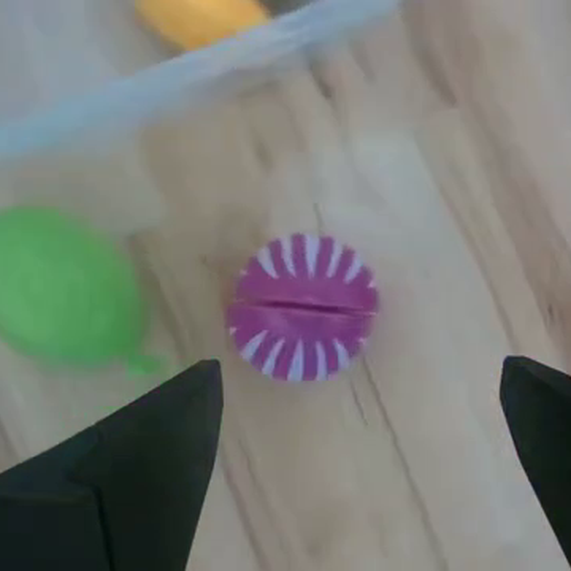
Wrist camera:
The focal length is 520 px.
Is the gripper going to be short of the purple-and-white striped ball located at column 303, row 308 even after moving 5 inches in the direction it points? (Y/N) N.
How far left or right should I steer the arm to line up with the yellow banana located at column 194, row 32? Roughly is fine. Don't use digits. Left: two inches.
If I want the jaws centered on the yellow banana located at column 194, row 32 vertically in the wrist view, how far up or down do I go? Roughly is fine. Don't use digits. Up: three inches.
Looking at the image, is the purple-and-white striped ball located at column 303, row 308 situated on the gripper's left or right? Left.
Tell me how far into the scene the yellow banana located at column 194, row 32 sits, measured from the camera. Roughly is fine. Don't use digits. Seven inches.
